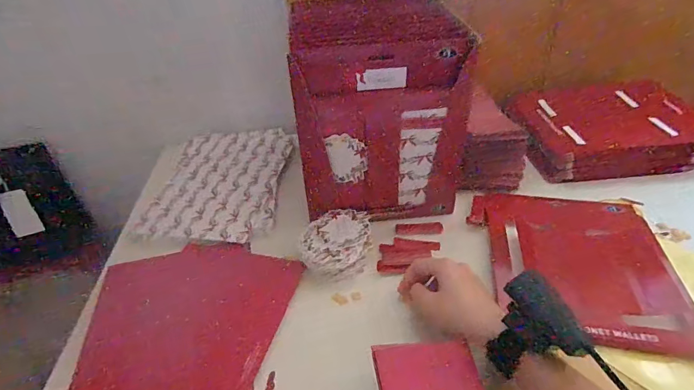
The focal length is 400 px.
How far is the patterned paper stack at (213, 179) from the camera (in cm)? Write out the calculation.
Edges: (135, 218), (274, 218)
Actual span: about 22.0 cm
Span in the image = 274 - 135 = 139 px
Distance from the camera = focal length * actual span / span in the image = 400 * 22.0 / 139 = 63.3 cm
